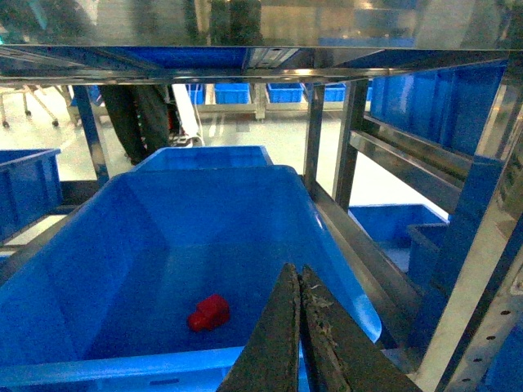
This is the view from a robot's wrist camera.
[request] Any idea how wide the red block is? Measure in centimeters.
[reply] 4.1
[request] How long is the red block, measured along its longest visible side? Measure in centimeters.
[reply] 6.3
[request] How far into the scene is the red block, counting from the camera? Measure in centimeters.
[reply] 47.1
